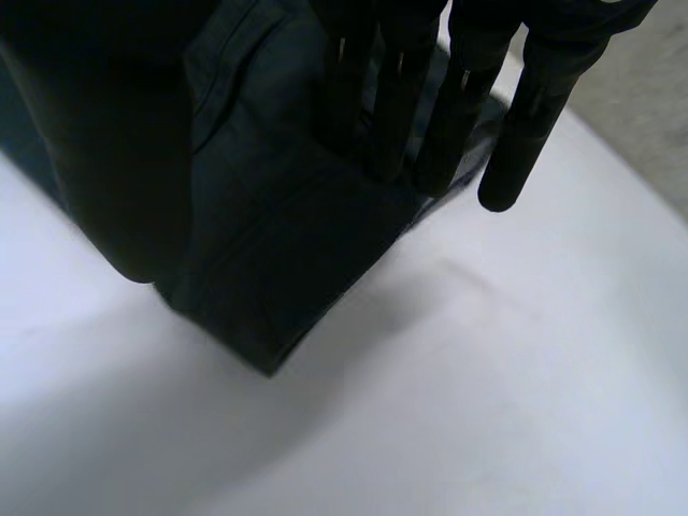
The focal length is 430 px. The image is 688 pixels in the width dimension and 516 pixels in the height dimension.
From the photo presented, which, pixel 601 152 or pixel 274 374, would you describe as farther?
pixel 601 152

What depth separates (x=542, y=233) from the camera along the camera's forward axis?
0.346 metres

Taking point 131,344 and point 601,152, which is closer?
point 131,344

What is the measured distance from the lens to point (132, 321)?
0.518 feet

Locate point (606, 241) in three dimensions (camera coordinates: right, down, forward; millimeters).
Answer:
(255, -13, 402)

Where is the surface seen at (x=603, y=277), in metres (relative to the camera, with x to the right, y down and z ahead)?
(0.221, 0.020, 0.352)

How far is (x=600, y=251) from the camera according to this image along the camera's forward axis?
15.00 inches

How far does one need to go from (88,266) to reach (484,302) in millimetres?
210

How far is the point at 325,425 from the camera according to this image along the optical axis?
0.548ft

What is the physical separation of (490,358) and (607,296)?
170 millimetres

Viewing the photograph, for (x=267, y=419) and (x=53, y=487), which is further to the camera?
(x=267, y=419)

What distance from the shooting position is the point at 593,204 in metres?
0.443

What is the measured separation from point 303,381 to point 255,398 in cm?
2.2

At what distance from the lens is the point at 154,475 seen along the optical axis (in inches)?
5.24

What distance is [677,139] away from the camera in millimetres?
570

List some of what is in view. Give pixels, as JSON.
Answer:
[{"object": "garment", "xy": [278, 246]}]

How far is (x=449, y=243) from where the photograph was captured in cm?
27.8
